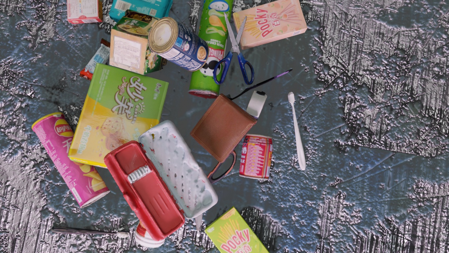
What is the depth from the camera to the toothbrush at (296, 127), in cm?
73.6
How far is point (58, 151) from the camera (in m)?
0.68
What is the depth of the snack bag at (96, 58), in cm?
75.7
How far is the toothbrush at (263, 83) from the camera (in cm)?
74.7
